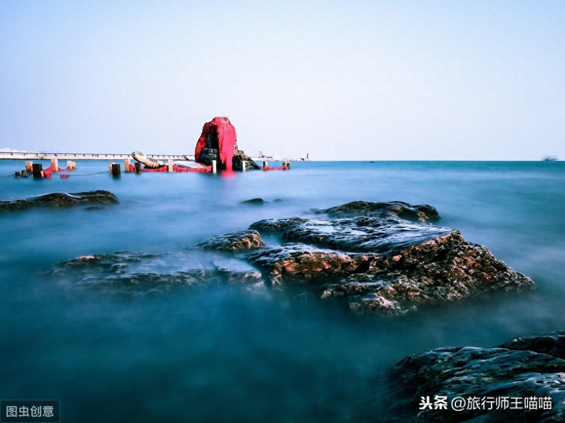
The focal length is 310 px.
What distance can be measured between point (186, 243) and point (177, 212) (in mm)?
4567

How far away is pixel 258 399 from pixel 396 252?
9.84ft

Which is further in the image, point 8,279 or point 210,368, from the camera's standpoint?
point 8,279

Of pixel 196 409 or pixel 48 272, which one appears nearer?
pixel 196 409

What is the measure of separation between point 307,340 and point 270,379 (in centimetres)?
68

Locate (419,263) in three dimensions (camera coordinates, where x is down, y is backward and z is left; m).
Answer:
(0.76, -4.48, -1.98)

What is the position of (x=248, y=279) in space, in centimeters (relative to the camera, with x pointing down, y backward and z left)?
(100, -458, 51)

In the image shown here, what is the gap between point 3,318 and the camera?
12.0ft

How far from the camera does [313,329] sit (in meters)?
3.53

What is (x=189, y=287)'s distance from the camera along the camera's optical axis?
14.5 ft

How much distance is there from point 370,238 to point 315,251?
4.08 feet

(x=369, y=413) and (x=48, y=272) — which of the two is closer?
(x=369, y=413)

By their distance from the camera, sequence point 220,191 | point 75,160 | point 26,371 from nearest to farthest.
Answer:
point 26,371 < point 220,191 < point 75,160

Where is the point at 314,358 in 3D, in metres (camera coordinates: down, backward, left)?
(1.46, -3.07, -0.32)

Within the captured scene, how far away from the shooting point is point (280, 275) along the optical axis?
464cm

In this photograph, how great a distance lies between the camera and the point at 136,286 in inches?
169

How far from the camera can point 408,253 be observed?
15.3 ft

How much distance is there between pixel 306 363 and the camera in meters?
3.01

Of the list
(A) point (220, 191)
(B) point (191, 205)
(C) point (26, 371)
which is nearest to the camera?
(C) point (26, 371)

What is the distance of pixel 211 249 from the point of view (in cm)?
616

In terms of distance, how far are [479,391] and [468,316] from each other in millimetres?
2119

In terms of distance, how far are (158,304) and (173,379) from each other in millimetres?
1365

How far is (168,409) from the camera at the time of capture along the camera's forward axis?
2.49 meters
